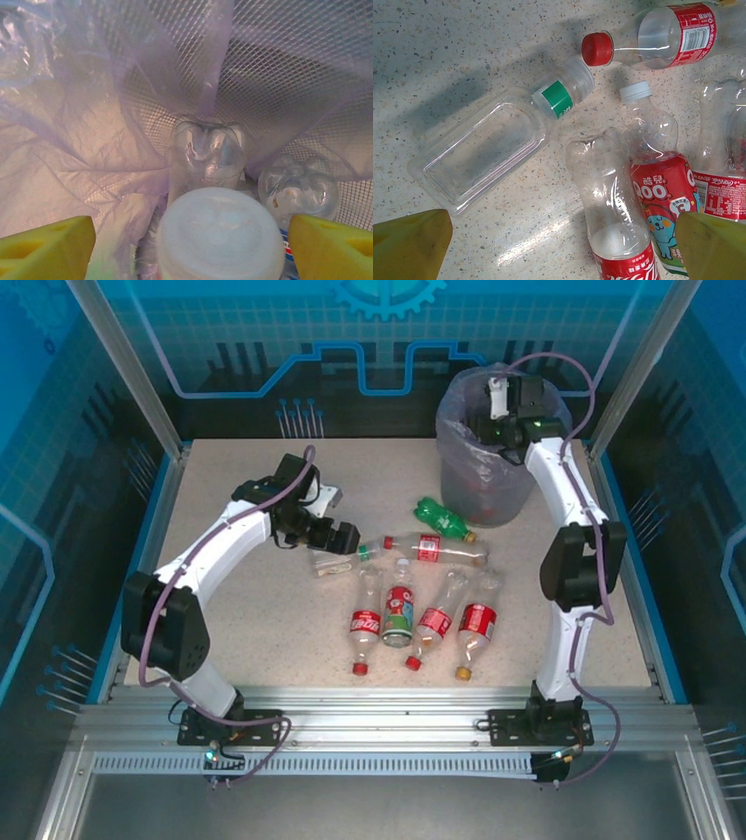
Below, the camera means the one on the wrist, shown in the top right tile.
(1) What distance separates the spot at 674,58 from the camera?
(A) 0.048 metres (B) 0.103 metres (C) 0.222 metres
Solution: (C) 0.222 metres
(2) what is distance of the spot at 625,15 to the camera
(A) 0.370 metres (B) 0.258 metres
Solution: (B) 0.258 metres
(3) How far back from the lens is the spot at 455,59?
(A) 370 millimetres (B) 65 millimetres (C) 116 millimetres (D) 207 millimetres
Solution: (D) 207 millimetres
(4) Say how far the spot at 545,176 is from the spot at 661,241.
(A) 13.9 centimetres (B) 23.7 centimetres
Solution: (A) 13.9 centimetres
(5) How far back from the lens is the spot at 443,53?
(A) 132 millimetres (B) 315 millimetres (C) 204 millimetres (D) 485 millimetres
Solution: (C) 204 millimetres
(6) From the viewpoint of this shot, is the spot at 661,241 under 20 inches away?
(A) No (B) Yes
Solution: (B) Yes
